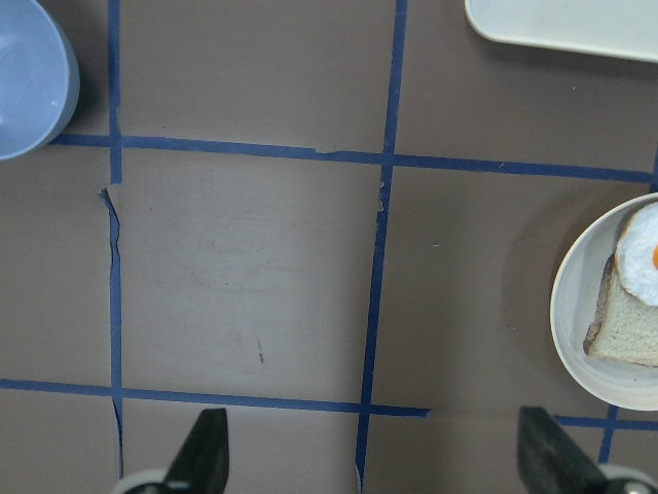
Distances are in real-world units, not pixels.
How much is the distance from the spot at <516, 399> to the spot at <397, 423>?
Approximately 117 mm
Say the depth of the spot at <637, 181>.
Approximately 422 mm
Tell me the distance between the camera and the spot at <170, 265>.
Approximately 436 mm
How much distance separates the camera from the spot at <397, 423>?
Approximately 465 mm
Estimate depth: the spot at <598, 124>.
Approximately 413 mm
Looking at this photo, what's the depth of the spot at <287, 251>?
Approximately 434 mm
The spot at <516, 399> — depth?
Approximately 460 mm
